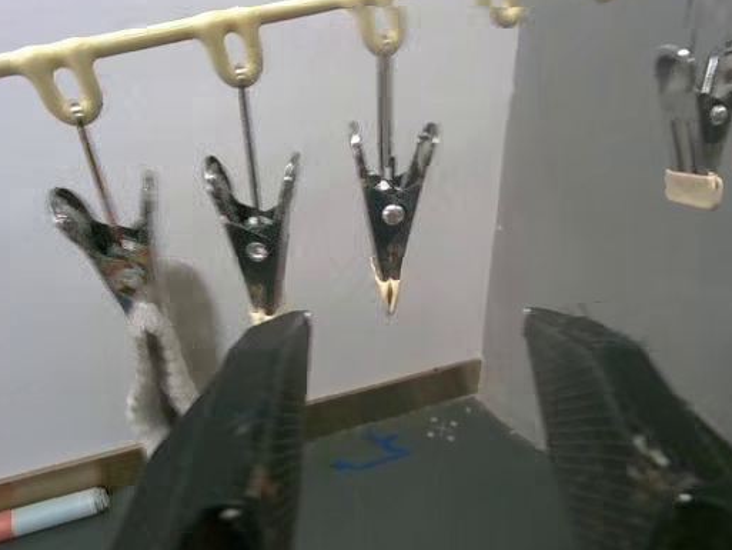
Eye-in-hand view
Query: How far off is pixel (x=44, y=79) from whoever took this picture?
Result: 14.8 cm.
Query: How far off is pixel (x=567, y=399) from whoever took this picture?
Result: 8.2 cm.
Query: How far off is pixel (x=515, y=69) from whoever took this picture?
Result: 91.4 cm.
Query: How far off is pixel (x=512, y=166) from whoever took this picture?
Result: 98.4 cm.
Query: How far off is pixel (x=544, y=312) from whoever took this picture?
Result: 10.0 cm.
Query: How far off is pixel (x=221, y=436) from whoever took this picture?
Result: 6.4 cm.
